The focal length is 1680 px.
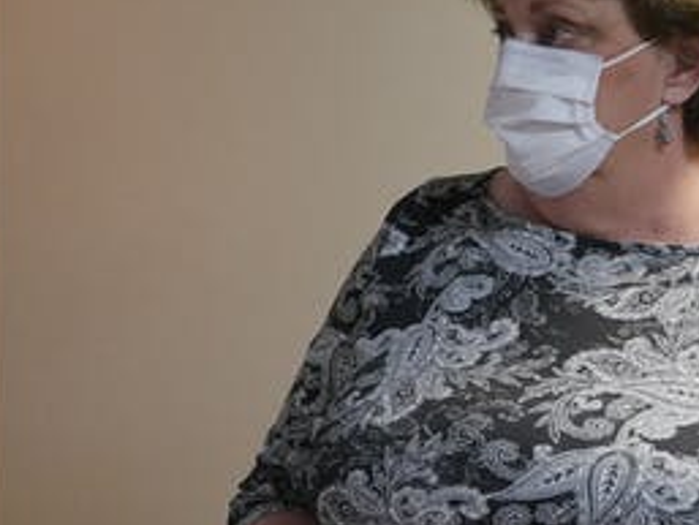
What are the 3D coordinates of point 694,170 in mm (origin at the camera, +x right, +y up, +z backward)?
(320, 86, -1547)

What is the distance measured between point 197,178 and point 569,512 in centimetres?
149

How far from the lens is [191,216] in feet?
9.07

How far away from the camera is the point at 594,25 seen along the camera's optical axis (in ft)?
4.91

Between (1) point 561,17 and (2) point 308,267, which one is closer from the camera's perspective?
(1) point 561,17

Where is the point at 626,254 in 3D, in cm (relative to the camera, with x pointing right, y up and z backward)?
(25, 1, -149)

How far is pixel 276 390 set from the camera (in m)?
2.78

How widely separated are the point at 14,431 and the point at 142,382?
237mm

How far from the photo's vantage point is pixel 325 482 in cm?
150

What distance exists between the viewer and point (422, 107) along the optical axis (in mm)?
2722

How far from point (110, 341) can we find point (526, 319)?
1.44 meters

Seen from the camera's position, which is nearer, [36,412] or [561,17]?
[561,17]

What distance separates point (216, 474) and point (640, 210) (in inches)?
56.0

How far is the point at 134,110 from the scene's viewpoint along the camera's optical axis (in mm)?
2773

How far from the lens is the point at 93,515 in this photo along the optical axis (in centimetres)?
283

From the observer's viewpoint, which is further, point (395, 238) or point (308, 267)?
point (308, 267)

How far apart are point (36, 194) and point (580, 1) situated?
151 cm

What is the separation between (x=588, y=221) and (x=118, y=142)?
1398 mm

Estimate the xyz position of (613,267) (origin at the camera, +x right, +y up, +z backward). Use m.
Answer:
(0.23, 0.00, -1.48)

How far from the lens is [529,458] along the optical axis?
1389 mm

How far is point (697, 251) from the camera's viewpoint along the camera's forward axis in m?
1.48
